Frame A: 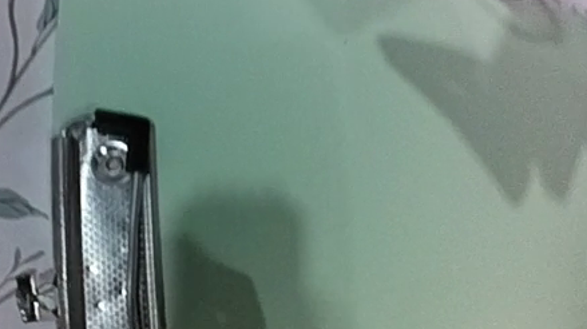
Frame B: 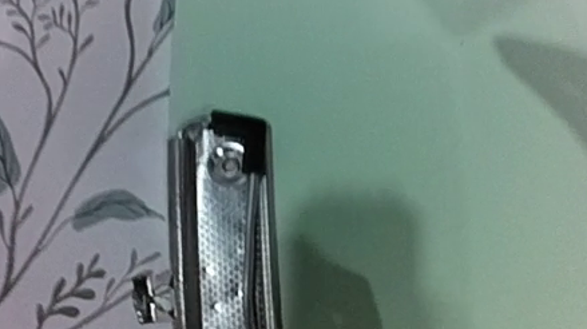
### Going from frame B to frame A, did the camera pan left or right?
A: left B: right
B

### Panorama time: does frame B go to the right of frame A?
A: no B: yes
A

